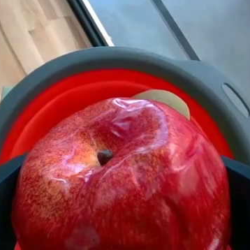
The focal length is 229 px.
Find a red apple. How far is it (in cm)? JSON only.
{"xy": [122, 181], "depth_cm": 6.5}
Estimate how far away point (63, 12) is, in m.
0.427
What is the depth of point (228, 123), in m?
0.182
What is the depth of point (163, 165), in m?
0.067
